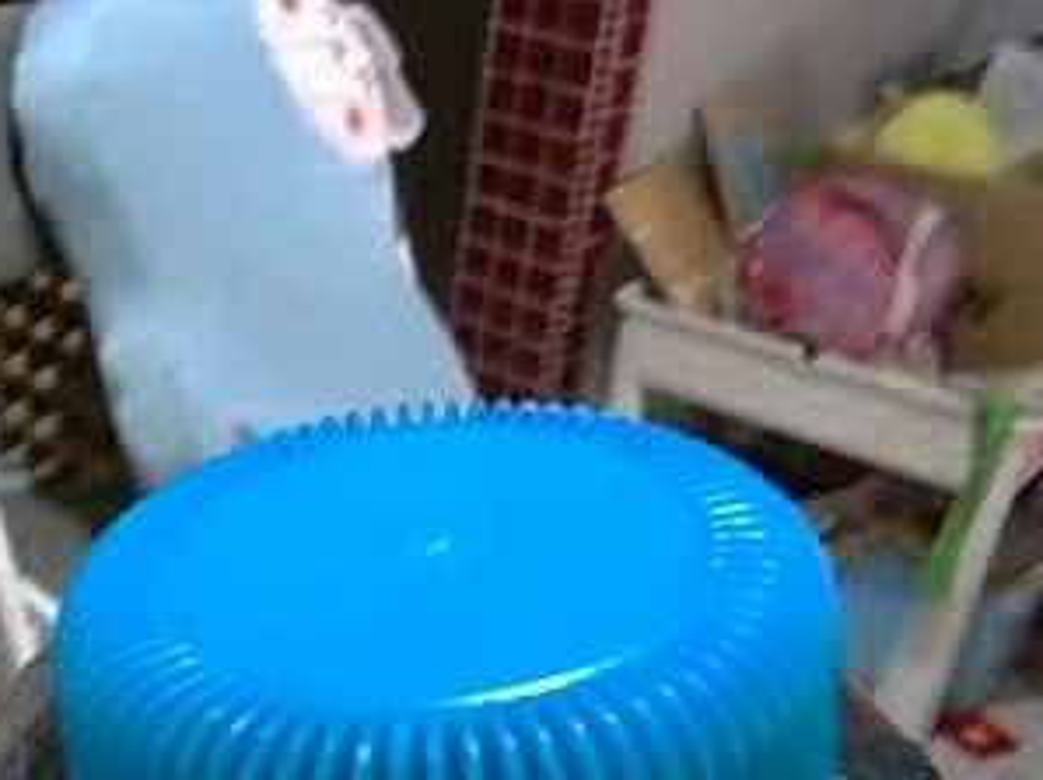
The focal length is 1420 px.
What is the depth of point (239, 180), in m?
0.980
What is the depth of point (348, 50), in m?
1.073
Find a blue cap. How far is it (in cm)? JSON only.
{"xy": [449, 708], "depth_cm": 5.6}
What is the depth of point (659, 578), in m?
0.062
